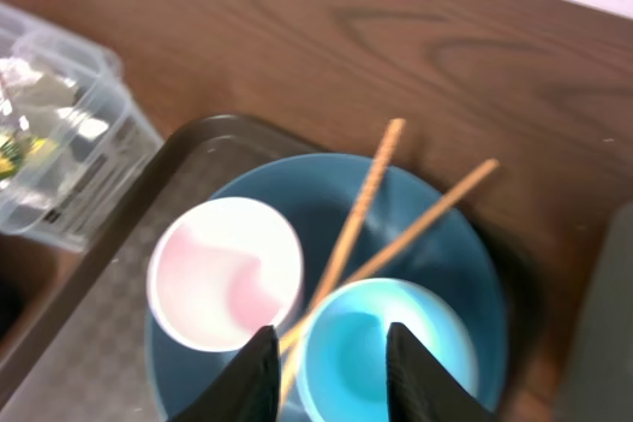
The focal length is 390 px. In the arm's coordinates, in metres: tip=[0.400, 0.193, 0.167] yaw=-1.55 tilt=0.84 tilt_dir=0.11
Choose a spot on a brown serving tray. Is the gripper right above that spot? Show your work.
Brown serving tray: at (124, 229)
Going straight down, the gripper lands at: (347, 373)
Gap right in the picture: about -0.170 m
Gap up in the picture: about 0.102 m
Picture right, in the arm's axes = (cos(yaw), sin(yaw)) = (cos(-1.55), sin(-1.55)) = (0.021, -1.000)
Picture up, in the arm's axes = (-sin(yaw), cos(yaw)) = (1.000, 0.021)
Move = gap right * picture right + gap up * picture up = -0.170 * (0.021, -1.000) + 0.102 * (1.000, 0.021) = (0.098, 0.172) m
Goal = tip + move = (0.400, 0.193) + (0.098, 0.172) = (0.498, 0.365) m
Distance to move = sqrt(0.098^2 + 0.172^2) = 0.198 m
Lined up (within 0.02 m)? 0.198 >= 0.02, so no
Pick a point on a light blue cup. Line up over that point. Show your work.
Light blue cup: at (345, 331)
Going straight down, the gripper lands at: (347, 373)
Gap right in the picture: about 0.000 m
Gap up in the picture: about 0.025 m
Picture right, in the arm's axes = (cos(yaw), sin(yaw)) = (cos(-1.55), sin(-1.55)) = (0.021, -1.000)
Picture up, in the arm's axes = (-sin(yaw), cos(yaw)) = (1.000, 0.021)
Move = gap right * picture right + gap up * picture up = 0.000 * (0.021, -1.000) + 0.025 * (1.000, 0.021) = (0.025, 0.001) m
Goal = tip + move = (0.400, 0.193) + (0.025, 0.001) = (0.425, 0.194) m
Distance to move = sqrt(0.025^2 + 0.001^2) = 0.025 m
Lined up already (within 0.02 m)? 0.025 >= 0.02, so no
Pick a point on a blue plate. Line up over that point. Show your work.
Blue plate: at (292, 180)
Going straight down, the gripper lands at: (347, 373)
Gap right in the picture: about -0.034 m
Gap up in the picture: about 0.121 m
Picture right, in the arm's axes = (cos(yaw), sin(yaw)) = (cos(-1.55), sin(-1.55)) = (0.021, -1.000)
Picture up, in the arm's axes = (-sin(yaw), cos(yaw)) = (1.000, 0.021)
Move = gap right * picture right + gap up * picture up = -0.034 * (0.021, -1.000) + 0.121 * (1.000, 0.021) = (0.120, 0.037) m
Goal = tip + move = (0.400, 0.193) + (0.120, 0.037) = (0.520, 0.230) m
Distance to move = sqrt(0.120^2 + 0.037^2) = 0.126 m
Lined up already (within 0.02 m)? 0.126 >= 0.02, so no
